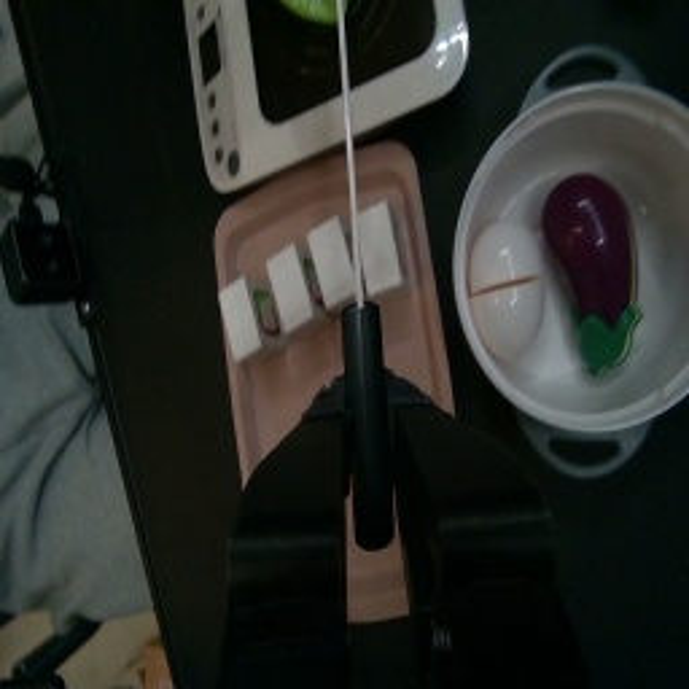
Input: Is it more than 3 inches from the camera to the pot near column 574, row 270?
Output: yes
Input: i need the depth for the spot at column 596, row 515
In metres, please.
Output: Around 0.221 metres.
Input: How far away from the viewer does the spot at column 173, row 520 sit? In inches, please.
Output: 12.3 inches, roughly.
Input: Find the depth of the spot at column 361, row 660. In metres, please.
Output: Depth: 0.264 metres.
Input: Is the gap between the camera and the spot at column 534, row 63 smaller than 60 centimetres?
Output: yes
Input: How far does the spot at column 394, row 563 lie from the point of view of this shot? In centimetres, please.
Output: 25.5 centimetres, roughly.
